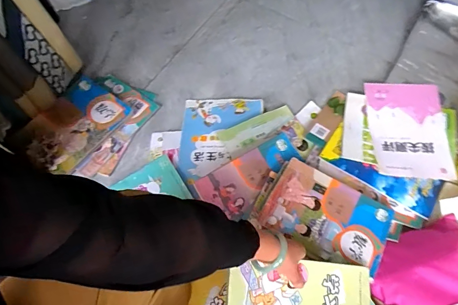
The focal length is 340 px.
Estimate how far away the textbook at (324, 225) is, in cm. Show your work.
Edges: (269, 190), (383, 250)
Actual size ≈ 27.6 cm
Size in the image = sqrt((383 - 269)^2 + (250 - 190)^2) = 129 px
Depth = focal length * actual size / size in the image = 340 * 27.6 / 129 = 72.7 cm
